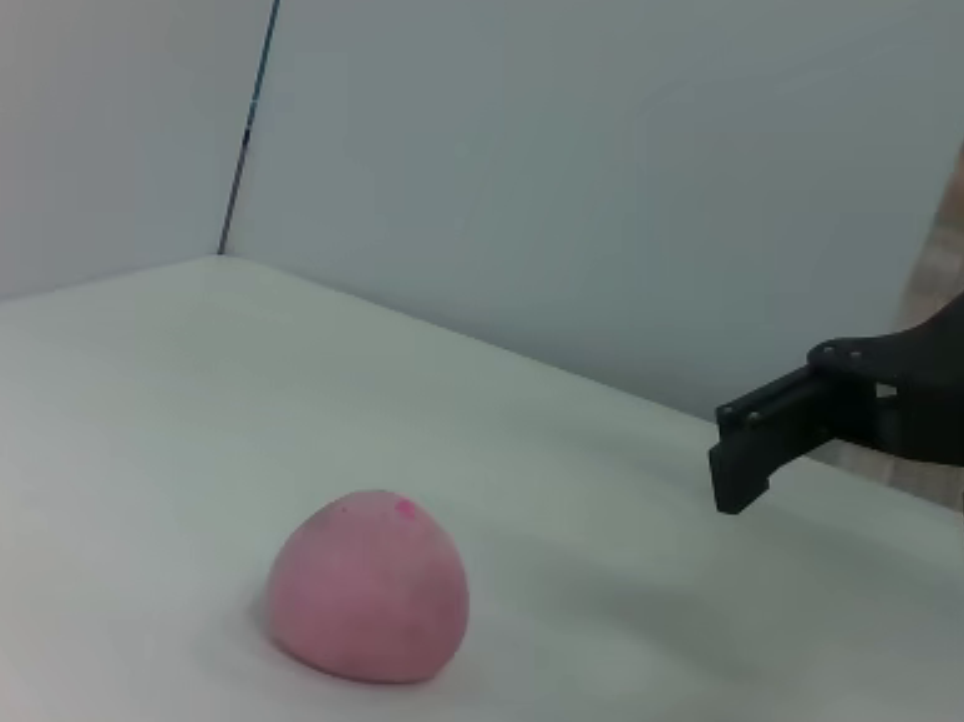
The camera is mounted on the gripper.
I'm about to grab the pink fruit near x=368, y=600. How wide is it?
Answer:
6.3 cm
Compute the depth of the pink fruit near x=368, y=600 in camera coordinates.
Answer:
46.2 cm
